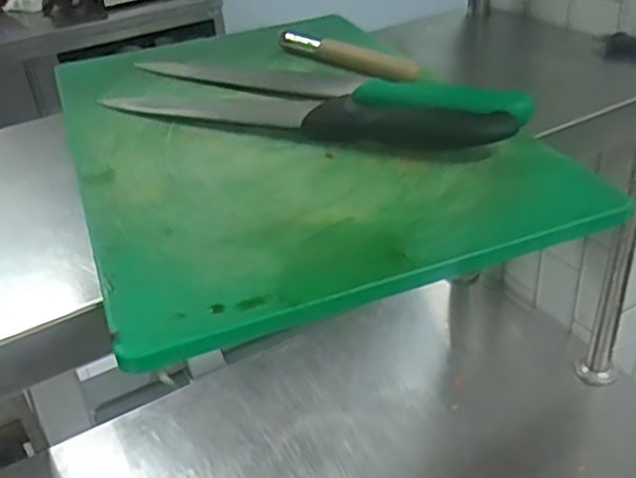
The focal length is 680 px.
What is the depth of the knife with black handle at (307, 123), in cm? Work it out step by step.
Endpoints: (106, 101), (511, 136)
True span ≈ 30.8 cm
Span in pixels = √((511 − 106)² + (136 − 101)²) = 407 px
Depth = focal length × true span ÷ span in pixels = 680 × 30.8 ÷ 407 = 51.5 cm
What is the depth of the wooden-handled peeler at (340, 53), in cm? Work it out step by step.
Endpoints: (279, 39), (419, 75)
True span ≈ 13.2 cm
Span in pixels = √((419 − 279)² + (75 − 39)²) = 145 px
Depth = focal length × true span ÷ span in pixels = 680 × 13.2 ÷ 145 = 61.9 cm
